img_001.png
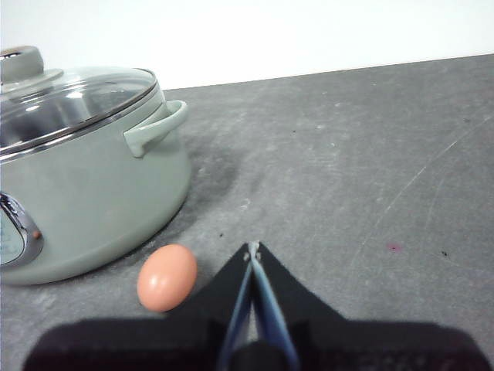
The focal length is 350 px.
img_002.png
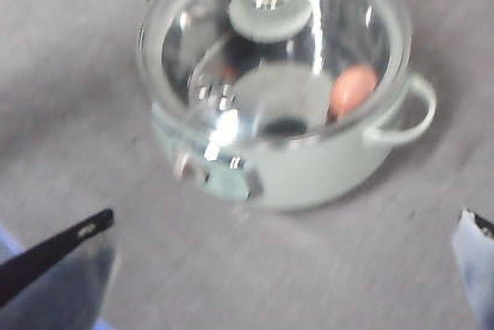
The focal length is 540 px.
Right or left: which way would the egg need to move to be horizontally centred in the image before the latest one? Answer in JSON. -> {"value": "right"}
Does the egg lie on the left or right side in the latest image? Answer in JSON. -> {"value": "right"}
